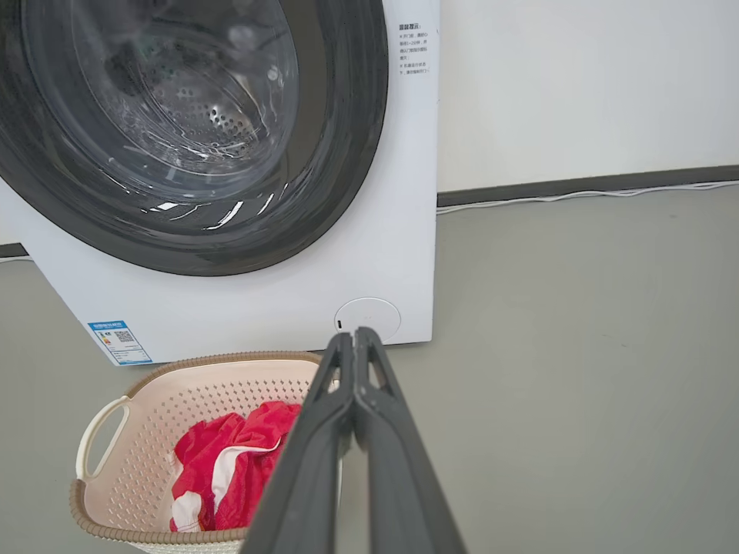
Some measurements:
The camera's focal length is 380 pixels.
### Please compare pixel (x=449, y=461) and pixel (x=651, y=118) and say which is nearer to the camera. Reply in plain English.
Pixel (x=449, y=461), it seems.

### What's the depth of pixel (x=35, y=86) in this frame? Give it in millimeters. No need to be exact. Reply in plain English.
449 millimeters, roughly.

### Distance of pixel (x=633, y=198) from the lens? Give it in millimeters. No need to be exact. Reply in plain English.
1059 millimeters, roughly.

### More than 780 millimeters between the camera and pixel (x=192, y=166)? (Y/N)
N.

